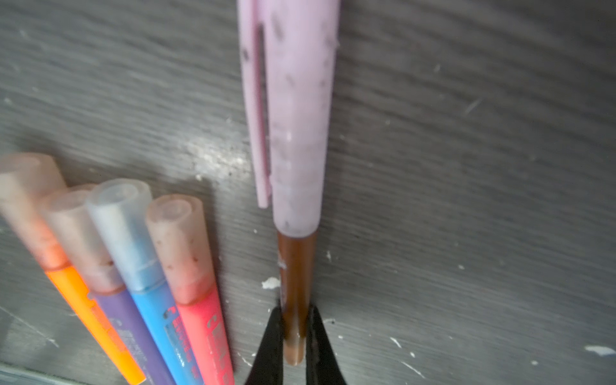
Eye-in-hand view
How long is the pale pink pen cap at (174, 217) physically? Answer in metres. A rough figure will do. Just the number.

0.04

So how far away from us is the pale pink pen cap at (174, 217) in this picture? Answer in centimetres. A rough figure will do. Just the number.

6

